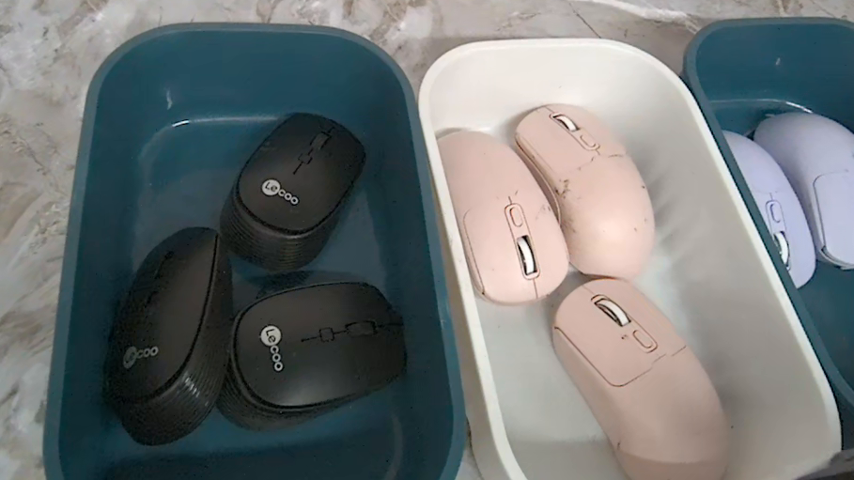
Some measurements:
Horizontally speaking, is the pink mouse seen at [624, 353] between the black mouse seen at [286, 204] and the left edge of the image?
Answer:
no
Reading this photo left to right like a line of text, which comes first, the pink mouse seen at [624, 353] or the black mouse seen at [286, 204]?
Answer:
the black mouse
